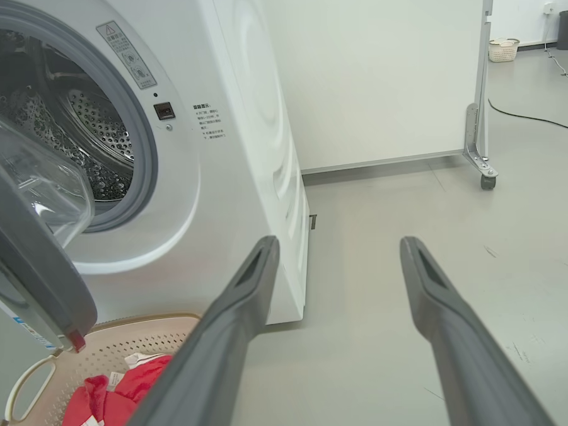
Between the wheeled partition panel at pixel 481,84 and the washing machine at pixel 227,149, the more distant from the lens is the wheeled partition panel.
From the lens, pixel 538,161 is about 955 mm away.
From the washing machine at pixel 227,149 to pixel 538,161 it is 1075 mm.
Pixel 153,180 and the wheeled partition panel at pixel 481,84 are 947 mm apart.
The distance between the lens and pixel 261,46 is 656 mm.
